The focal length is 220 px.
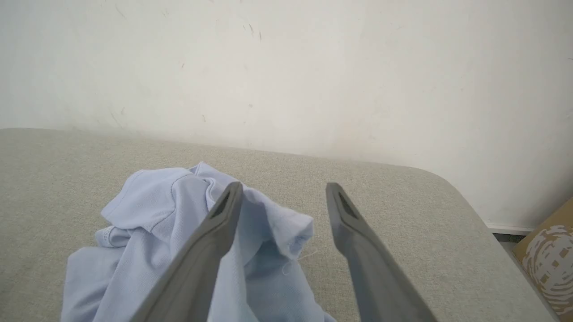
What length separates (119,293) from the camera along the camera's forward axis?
0.178 m

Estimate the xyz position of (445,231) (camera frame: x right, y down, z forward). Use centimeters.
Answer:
(23.0, 10.2, 31.0)

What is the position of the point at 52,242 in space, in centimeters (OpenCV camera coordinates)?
(-26.4, 9.3, 23.9)

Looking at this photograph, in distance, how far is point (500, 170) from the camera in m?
0.558

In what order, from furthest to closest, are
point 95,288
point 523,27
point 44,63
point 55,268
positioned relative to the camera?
point 44,63 → point 523,27 → point 55,268 → point 95,288

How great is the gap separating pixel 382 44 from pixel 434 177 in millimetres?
284

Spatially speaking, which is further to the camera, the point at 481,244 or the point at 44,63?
the point at 44,63

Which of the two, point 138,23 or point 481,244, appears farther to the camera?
point 138,23

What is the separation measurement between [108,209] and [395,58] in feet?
1.755

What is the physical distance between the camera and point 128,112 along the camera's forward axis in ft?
1.914

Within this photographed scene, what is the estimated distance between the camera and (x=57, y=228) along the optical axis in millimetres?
253

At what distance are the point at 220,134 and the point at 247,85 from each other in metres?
0.161

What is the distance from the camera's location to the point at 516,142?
0.509 m

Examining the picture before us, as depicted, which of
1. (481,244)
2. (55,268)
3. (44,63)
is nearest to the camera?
(55,268)

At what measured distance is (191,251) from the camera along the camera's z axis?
0.229 feet

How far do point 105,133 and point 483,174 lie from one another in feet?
3.477

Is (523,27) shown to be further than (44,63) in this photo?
No

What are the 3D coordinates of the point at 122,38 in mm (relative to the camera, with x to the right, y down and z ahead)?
(-354, -266, 470)

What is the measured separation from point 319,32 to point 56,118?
2.540 ft

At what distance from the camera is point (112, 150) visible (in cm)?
41.3

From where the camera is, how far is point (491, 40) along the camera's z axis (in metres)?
0.396

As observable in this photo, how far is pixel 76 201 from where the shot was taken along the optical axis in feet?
0.950

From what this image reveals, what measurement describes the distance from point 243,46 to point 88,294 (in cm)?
45.3
